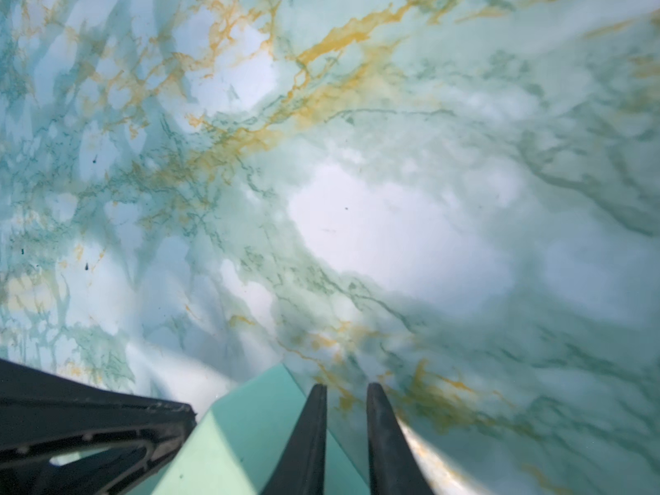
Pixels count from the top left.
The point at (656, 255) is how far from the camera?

0.06 m

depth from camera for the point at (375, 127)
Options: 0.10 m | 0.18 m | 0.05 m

0.10 m

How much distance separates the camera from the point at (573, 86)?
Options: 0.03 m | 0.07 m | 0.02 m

0.07 m

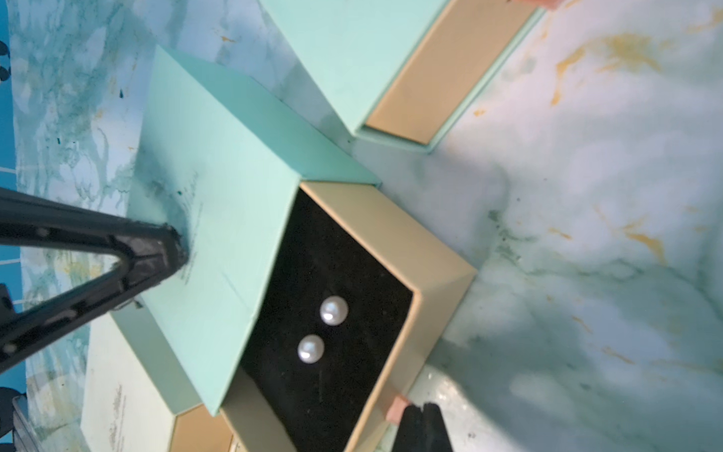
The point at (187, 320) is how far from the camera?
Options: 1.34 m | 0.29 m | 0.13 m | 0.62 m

0.13 m

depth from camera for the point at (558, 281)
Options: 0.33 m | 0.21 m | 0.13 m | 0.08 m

0.08 m

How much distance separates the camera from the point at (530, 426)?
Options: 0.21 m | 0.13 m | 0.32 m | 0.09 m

0.09 m

